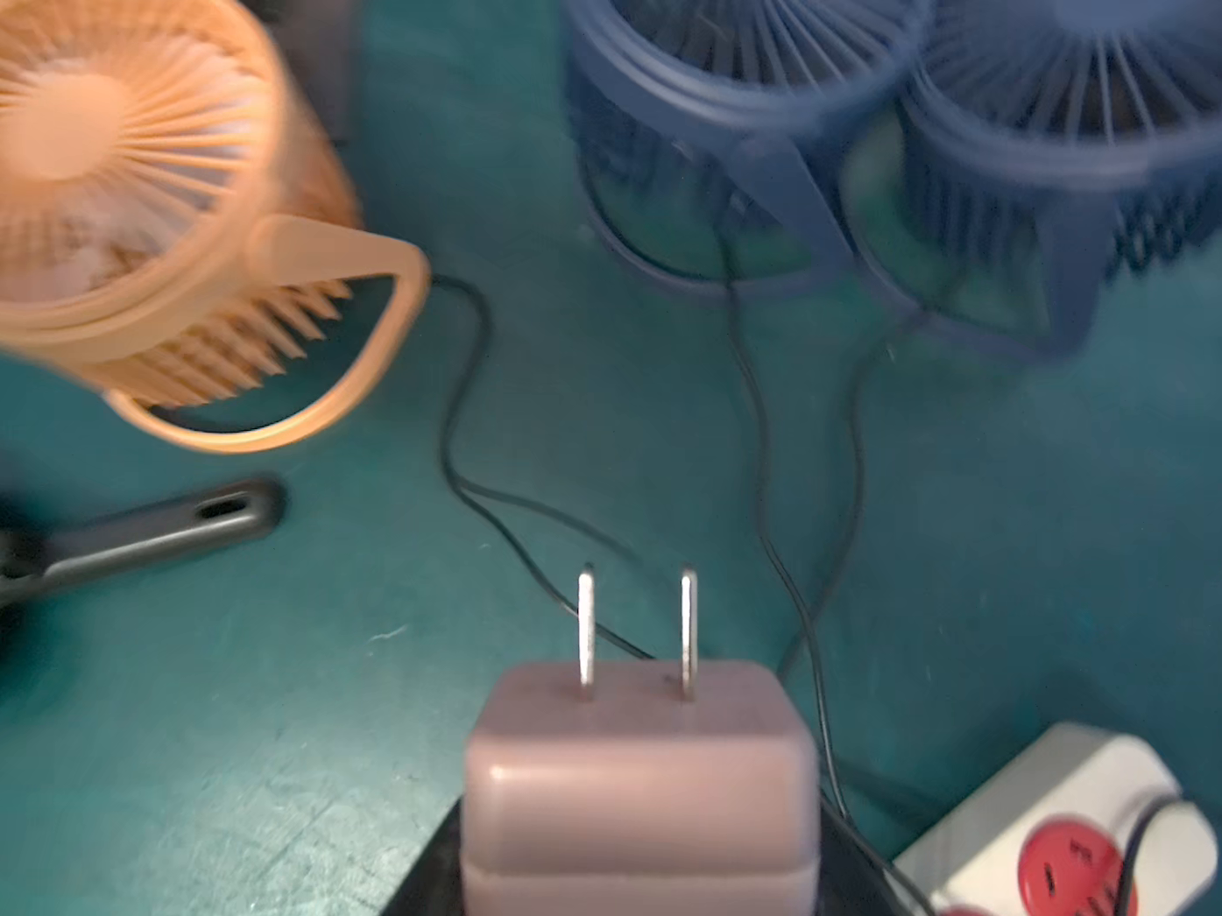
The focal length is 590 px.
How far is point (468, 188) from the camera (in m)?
0.295
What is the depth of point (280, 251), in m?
0.192
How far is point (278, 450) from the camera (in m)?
0.262
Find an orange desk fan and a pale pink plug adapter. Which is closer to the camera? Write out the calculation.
Orange desk fan: pixel (103, 206), depth ≈ 19.1 cm
Pale pink plug adapter: pixel (641, 775), depth ≈ 6.3 cm
Compare the depths: 6.3 < 19.1
Closer to the camera: pale pink plug adapter
